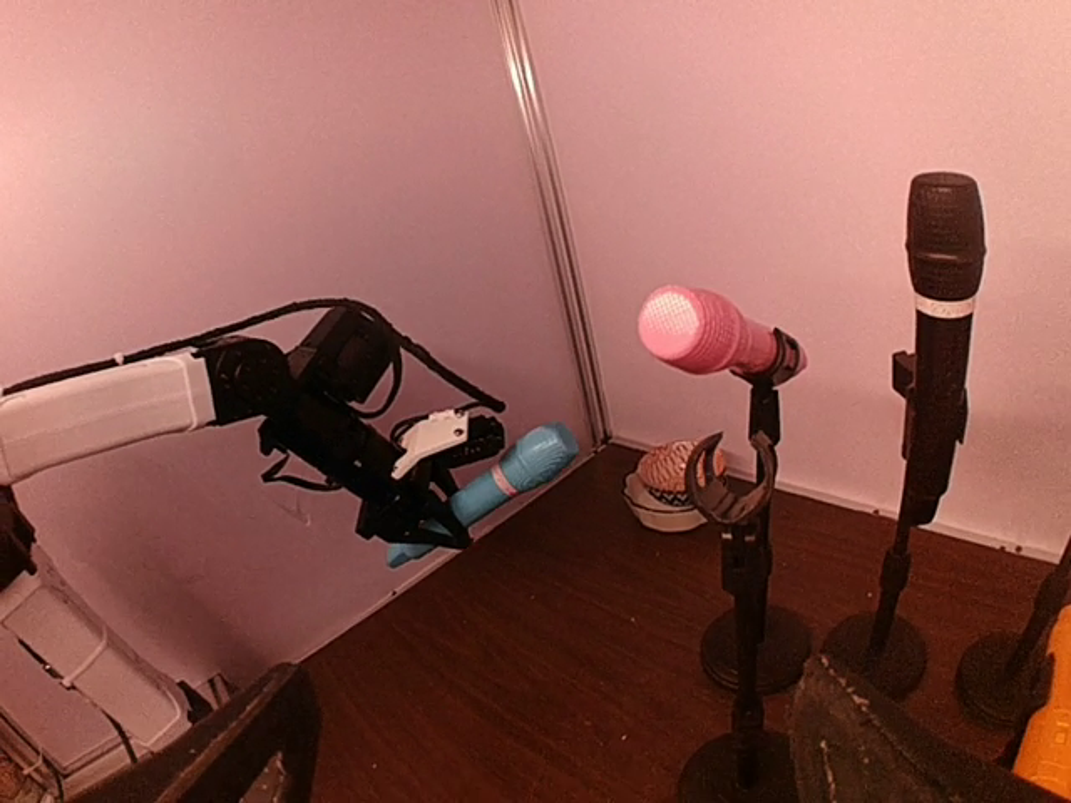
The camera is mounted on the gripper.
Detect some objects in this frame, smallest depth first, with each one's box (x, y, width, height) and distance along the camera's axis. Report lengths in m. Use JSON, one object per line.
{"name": "black microphone", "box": [894, 172, 92, 353], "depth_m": 0.224}
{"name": "pink microphone", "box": [639, 286, 168, 99], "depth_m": 0.255}
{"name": "black microphone stand", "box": [678, 380, 119, 423], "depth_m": 0.341}
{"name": "black microphone stand", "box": [822, 351, 105, 348], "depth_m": 0.432}
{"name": "black microphone stand", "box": [701, 380, 111, 314], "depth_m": 0.491}

